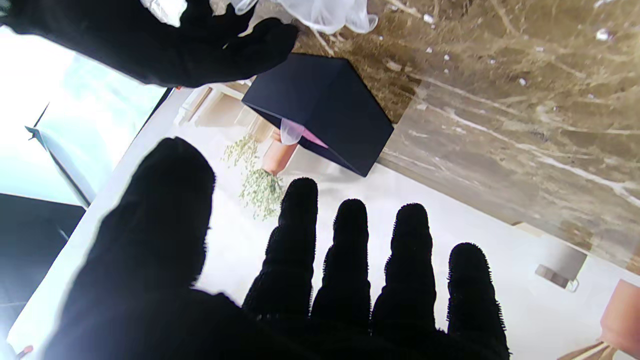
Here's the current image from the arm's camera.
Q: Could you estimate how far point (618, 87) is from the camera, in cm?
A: Estimated at 13.0 centimeters.
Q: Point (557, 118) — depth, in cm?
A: The depth is 17.4 centimeters.
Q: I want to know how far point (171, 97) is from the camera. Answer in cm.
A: About 111.5 centimeters.
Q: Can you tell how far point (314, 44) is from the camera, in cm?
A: Roughly 26.2 centimeters.
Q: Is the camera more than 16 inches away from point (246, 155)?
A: yes
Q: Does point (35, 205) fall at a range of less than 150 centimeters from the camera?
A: no
